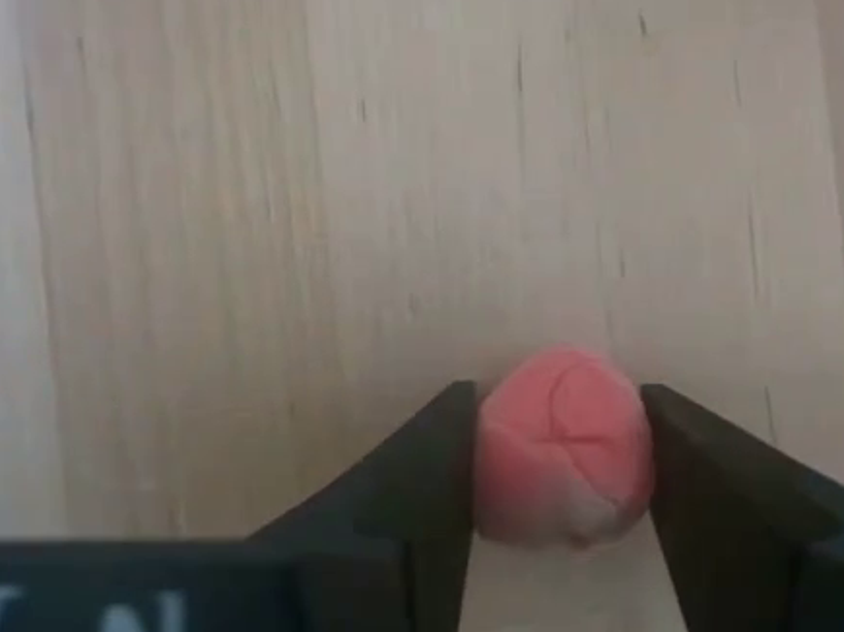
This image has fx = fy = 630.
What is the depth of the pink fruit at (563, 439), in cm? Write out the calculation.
Actual size ≈ 3.0 cm
Opposite edges: (563, 347), (563, 543)
Size in the image = 543 - 347 = 196 px
Depth = focal length · actual size / size in the image = 630 · 3.0 / 196 = 9.6 cm
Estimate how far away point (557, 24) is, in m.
0.11
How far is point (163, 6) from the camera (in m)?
0.10
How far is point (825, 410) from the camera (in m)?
0.12
